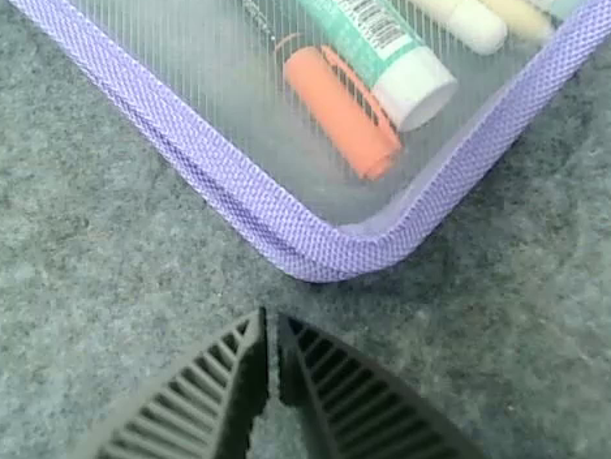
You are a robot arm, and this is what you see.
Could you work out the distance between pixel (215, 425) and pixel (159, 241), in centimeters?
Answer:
7.9 cm
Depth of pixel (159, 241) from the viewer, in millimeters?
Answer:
163 mm
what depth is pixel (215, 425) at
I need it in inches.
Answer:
3.7 in
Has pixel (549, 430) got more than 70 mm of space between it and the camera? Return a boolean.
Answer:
True
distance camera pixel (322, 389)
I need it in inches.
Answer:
4.1 in
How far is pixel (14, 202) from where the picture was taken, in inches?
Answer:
6.6 in
